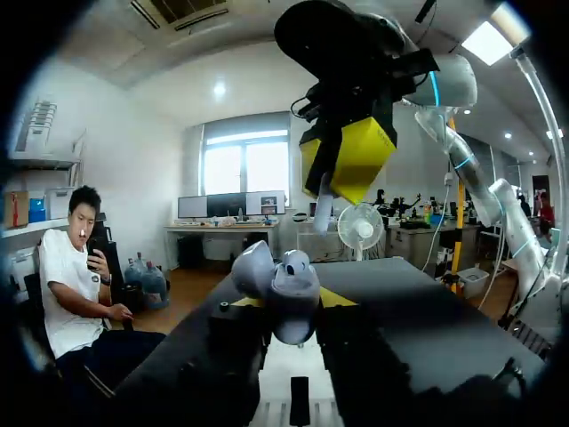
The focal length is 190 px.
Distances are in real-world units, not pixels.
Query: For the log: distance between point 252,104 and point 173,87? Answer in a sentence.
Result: A straight line from point 252,104 to point 173,87 would be 4.2 feet long.
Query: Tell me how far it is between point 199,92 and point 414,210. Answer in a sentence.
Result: Going straight from point 199,92 to point 414,210 covers 11.6 feet.
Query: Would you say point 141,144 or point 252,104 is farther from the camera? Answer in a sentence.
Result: Out of point 141,144 and point 252,104, the one further from the camera is point 252,104.
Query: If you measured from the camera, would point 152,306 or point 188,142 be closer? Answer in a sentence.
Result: In the comparison between point 152,306 and point 188,142, the closer to the camera is point 152,306.
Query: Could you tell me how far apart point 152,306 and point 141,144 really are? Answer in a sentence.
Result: A string stretched from point 152,306 to point 141,144 would measure 6.9 feet.
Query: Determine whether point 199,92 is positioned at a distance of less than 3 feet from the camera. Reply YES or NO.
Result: NO
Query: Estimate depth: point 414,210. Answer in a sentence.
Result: Point 414,210 lies at roughly 7.8 feet from the camera.
